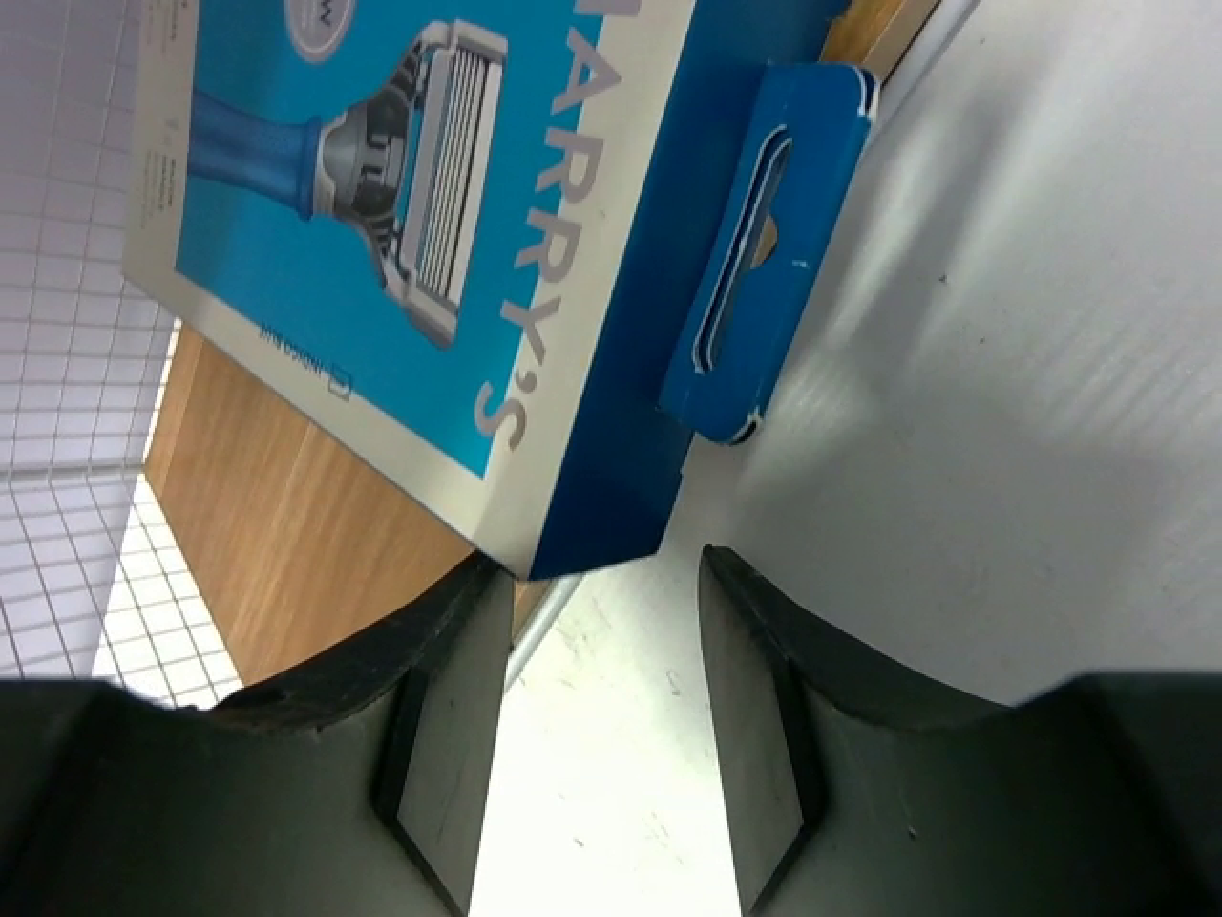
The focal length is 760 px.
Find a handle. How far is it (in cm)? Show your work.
Position in the image: (812, 119)
Edges: (708, 436), (828, 66)
Span in pixels = √((828 − 708)² + (436 − 66)²) = 389 px
Real span ≈ 5.1 cm
Depth = focal length × real span ÷ span in pixels = 760 × 5.1 ÷ 389 = 10.0 cm
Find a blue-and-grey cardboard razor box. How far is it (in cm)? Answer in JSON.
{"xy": [510, 239], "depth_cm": 11.5}
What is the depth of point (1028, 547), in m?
0.114
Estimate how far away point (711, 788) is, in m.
0.155
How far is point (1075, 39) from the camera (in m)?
0.106
